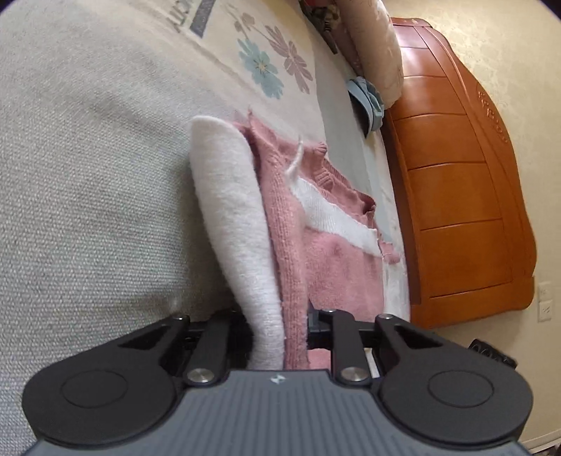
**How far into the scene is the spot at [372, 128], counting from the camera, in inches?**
25.8 inches.

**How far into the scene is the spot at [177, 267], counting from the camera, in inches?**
4.1 inches.

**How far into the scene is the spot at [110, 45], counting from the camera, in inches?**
3.0 inches.

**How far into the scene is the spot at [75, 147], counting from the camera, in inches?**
2.7 inches.

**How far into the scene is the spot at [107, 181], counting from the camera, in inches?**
3.1 inches.

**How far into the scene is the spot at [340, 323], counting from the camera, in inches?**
3.7 inches.

